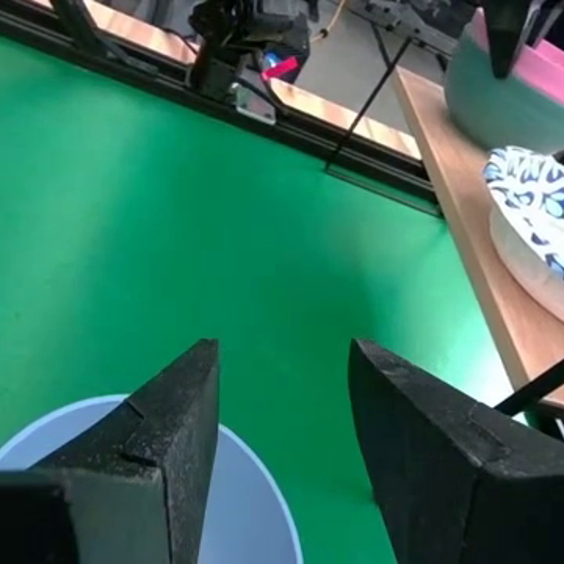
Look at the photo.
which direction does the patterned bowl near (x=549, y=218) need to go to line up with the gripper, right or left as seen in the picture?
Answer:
Left.
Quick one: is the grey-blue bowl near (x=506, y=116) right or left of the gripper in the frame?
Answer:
Right.
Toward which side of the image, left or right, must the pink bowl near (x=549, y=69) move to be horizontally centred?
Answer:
Left.
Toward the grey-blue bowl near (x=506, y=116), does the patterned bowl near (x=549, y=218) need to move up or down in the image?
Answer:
Up.
